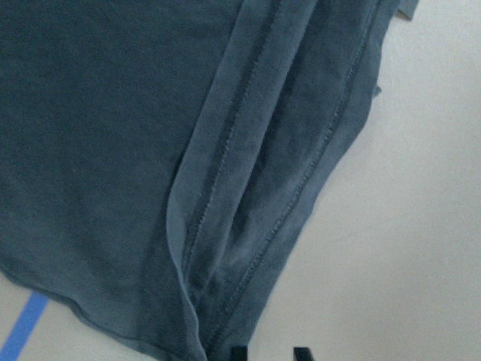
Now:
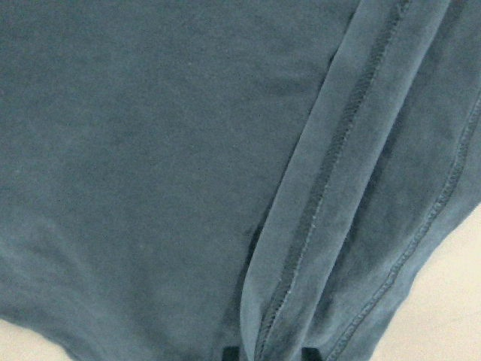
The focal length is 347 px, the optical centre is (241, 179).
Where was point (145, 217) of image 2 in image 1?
[75, 144]
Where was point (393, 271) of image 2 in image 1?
[297, 191]
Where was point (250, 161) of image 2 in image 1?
[172, 95]
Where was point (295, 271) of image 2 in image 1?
[213, 187]
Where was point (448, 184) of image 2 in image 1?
[336, 114]
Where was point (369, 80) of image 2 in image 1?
[270, 26]
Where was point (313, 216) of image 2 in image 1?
[227, 141]
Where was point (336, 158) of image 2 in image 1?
[245, 91]
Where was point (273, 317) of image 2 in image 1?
[197, 230]
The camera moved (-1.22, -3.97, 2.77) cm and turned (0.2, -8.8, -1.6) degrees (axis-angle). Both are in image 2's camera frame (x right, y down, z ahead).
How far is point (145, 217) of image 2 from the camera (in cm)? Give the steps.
In image 1: (75, 144)
Lens distortion: small
With the camera's turn undone = (75, 144) rotated by (-0.2, 8.8, 1.6) degrees = (137, 144)
Disparity in y = 144 − 217 = -73 px
Pixels from centre = 144 − 179 = -35 px
Depth = (focal length × move down − pixels from centre × move ahead) / disparity = (347 × (-3.97) − (-35) × 2.77) / (-73) = (-1377.59 − (-96.95)) / (-73) = -1280.64 / (-73) = 17.5 cm
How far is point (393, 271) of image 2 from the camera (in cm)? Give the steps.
In image 1: (297, 191)
Lens distortion: small
With the camera's turn undone = (297, 191) rotated by (-0.2, 8.8, 1.6) degrees = (353, 195)
Disparity in y = 195 − 271 = -76 px
Pixels from centre = 195 − 179 = 16 px
Depth = (focal length × move down − pixels from centre × move ahead) / disparity = (347 × (-3.97) − 16 × 2.77) / (-76) = (-1377.59 − 44.32) / (-76) = -1421.91 / (-76) = 18.7 cm
